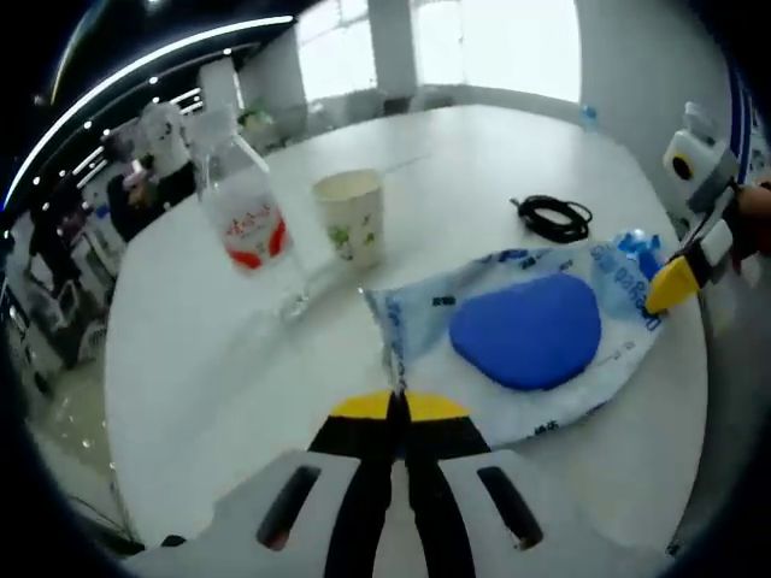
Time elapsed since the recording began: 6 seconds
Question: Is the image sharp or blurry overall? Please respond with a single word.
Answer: Blurry

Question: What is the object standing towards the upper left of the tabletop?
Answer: It is a clear plastic bottle with a red and white label.

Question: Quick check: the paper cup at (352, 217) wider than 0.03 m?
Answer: Yes.

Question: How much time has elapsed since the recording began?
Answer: 6 seconds have elapsed since the recording began.

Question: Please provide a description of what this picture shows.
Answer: A wide-angle view shows a gripper with yellow-tipped jaws over a white table that holds a bottle, a cup, a coiled black cable and a blue object lying on a printed plastic package, with a second gripper at the right.

